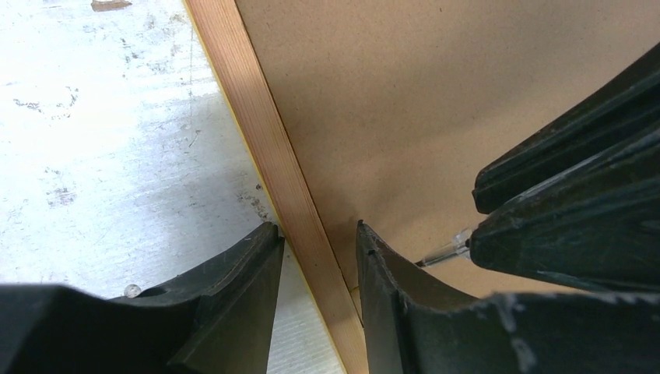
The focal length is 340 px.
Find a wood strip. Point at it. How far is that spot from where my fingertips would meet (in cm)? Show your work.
Where the fingertips would meet: at (316, 229), depth: about 14.9 cm
Wood strip: at (328, 286), depth: about 16.0 cm
Ahead = object depth - fingertip depth = 16.0 - 14.9 = 1.1 cm
Right of the fingertips: about 0.5 cm
Down from the fingertips: about 2.8 cm
Straight-line distance = sqrt(ahead^2 + right^2 + down^2) = sqrt(1.1^2 + 0.5^2 + 2.8^2) = 3.0 cm
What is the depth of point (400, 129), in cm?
15.5
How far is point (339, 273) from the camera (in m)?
0.162
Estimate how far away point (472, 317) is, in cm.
3.5
